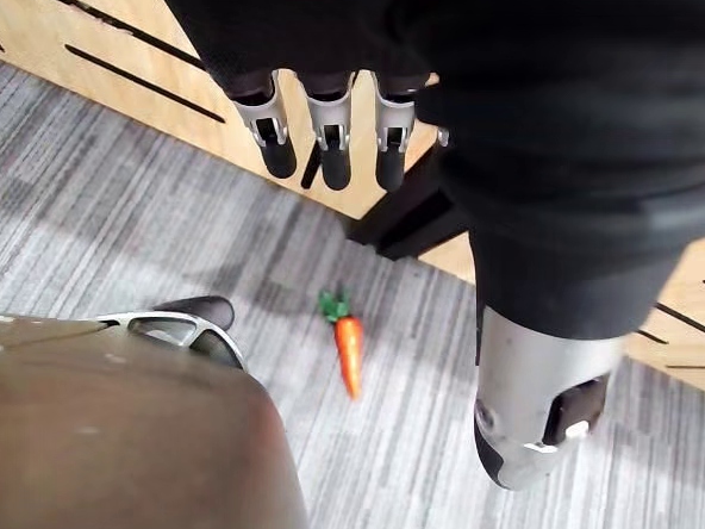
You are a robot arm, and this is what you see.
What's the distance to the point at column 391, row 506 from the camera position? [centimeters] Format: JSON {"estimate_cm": 66.1}
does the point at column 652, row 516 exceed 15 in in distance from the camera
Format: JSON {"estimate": true}
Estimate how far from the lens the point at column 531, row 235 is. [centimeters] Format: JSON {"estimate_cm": 6.4}
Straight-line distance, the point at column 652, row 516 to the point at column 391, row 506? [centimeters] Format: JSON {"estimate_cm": 66.9}
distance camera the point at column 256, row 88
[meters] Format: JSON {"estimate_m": 0.116}
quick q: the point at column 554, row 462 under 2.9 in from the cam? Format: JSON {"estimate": false}
